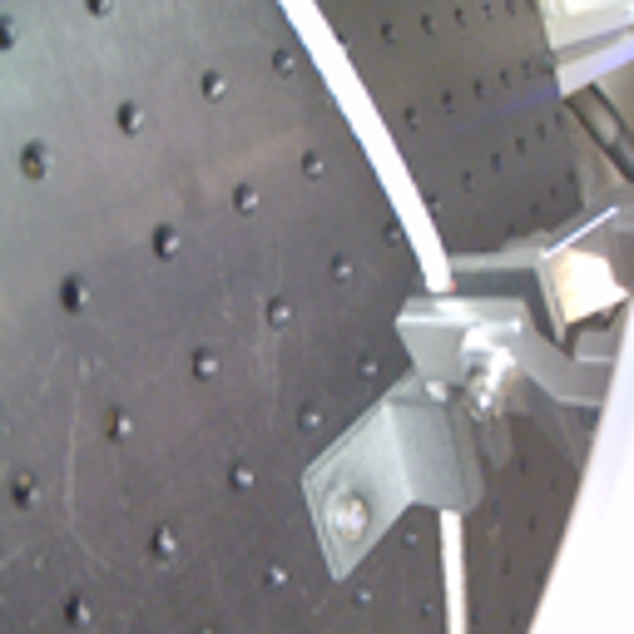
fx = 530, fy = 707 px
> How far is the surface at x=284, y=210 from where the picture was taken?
5.7 inches
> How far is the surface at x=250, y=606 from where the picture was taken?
5.3 inches
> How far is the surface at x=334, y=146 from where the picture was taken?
6.1 inches
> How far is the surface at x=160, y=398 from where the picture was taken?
4.8 inches
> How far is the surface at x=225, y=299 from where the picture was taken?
5.2 inches
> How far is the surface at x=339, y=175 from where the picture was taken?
6.2 inches
